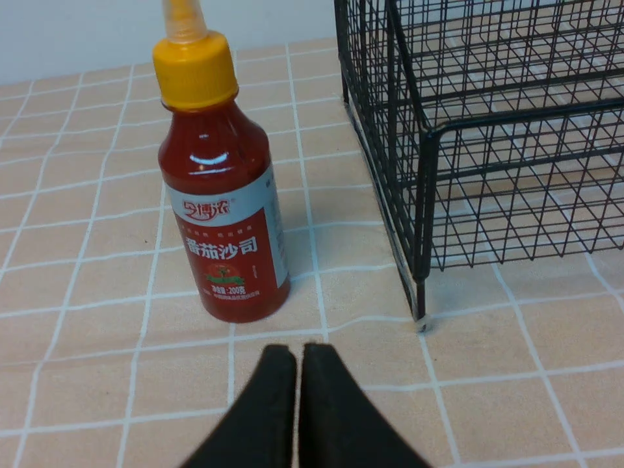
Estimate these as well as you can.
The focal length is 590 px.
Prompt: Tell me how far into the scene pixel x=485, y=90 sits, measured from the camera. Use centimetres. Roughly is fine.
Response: 45cm

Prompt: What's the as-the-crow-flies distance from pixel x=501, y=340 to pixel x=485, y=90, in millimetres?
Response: 234mm

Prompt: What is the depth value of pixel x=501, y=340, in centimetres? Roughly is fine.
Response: 28cm

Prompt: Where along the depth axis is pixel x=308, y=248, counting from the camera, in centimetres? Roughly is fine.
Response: 34cm

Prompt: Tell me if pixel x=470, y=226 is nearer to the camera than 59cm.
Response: Yep

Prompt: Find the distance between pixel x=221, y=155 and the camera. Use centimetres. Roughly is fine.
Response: 24cm

